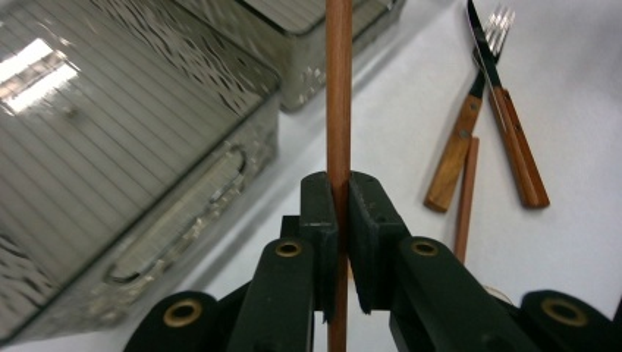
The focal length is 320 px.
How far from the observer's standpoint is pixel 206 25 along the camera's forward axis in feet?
0.547

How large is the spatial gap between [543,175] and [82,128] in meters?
0.333

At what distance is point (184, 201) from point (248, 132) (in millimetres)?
44

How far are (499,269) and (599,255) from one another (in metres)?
0.074

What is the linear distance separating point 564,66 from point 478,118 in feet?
0.358

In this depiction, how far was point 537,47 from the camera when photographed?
0.941 ft

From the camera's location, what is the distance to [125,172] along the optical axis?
0.208 meters

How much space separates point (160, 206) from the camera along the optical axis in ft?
0.432

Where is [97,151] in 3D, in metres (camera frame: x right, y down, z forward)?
(-0.143, -0.017, 0.212)

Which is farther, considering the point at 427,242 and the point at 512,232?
the point at 512,232

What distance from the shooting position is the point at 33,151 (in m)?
0.208

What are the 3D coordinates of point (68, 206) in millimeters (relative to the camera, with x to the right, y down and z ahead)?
(-151, 19, 197)

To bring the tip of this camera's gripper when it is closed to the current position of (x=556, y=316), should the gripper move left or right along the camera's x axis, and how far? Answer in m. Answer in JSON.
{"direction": "right", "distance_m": 0.033}

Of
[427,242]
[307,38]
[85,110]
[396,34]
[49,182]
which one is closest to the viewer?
[427,242]

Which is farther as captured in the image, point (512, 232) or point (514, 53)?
point (514, 53)

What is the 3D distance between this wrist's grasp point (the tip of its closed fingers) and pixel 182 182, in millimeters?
67

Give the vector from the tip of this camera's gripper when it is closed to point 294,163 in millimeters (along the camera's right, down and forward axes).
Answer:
(-21, -16, 109)

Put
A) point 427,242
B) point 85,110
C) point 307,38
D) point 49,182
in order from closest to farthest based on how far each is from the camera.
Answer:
1. point 427,242
2. point 307,38
3. point 49,182
4. point 85,110

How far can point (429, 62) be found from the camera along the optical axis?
269mm

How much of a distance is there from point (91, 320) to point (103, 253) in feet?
0.168

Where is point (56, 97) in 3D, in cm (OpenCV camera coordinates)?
(-18.2, -5.6, 22.5)

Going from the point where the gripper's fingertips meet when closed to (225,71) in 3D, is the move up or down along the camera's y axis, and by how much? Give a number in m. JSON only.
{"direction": "up", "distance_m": 0.070}

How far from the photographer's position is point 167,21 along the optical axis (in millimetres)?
192

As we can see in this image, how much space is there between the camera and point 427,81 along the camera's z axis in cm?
26.1

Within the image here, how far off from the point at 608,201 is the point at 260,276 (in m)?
0.283

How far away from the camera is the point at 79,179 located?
20.4 centimetres

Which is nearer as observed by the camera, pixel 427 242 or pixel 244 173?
pixel 427 242
